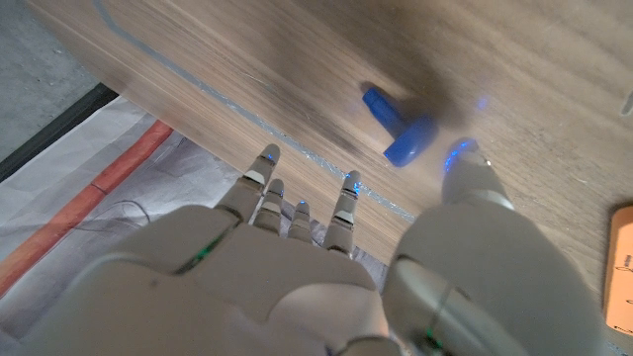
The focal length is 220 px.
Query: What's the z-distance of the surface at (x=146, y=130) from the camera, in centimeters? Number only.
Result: 47.2
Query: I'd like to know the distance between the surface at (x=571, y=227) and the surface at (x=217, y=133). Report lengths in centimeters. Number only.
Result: 41.3
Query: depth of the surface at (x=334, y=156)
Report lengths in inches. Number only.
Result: 9.3
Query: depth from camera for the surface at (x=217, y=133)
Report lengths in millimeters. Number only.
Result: 361
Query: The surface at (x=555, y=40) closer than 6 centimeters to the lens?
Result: No.
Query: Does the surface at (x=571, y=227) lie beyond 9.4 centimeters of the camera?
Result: Yes.
